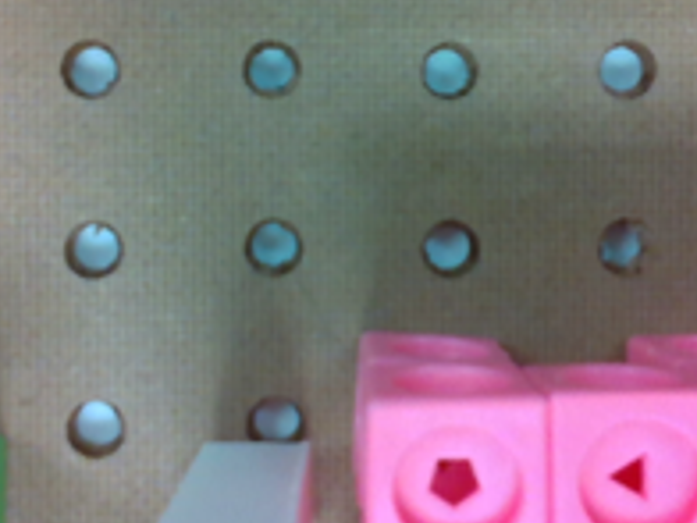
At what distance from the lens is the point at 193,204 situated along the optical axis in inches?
6.08

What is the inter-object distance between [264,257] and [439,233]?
0.025m

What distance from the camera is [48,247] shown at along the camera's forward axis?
0.507 feet

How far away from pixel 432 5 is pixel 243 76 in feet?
0.094

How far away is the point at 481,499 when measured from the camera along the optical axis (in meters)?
0.119

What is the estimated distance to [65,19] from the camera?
15.2cm

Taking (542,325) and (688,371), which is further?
(542,325)

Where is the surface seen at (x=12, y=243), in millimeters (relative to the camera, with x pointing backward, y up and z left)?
(-155, 3, 47)

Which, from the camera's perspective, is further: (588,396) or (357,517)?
(357,517)

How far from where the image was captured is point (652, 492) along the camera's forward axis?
120mm

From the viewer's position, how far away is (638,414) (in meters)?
0.117

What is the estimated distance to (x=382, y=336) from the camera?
0.154 metres

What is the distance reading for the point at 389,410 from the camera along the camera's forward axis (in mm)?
117

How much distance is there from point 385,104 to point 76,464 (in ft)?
0.220

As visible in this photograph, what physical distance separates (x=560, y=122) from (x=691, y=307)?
0.033 metres

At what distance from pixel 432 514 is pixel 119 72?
0.248 ft

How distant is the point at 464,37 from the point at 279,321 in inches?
1.90

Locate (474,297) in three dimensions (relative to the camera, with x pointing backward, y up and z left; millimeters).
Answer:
(-156, -5, -18)

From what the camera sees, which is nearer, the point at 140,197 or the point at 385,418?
the point at 385,418

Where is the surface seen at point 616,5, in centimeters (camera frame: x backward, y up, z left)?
(-15.3, 3.6, -3.8)

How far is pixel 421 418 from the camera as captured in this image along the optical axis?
11.7 cm
